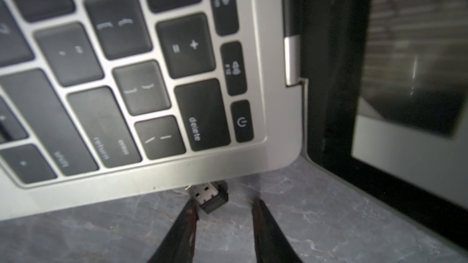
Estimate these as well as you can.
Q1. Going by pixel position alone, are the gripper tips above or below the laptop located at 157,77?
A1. below

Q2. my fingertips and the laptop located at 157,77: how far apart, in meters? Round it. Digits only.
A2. 0.08

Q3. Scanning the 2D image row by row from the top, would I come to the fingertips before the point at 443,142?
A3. no

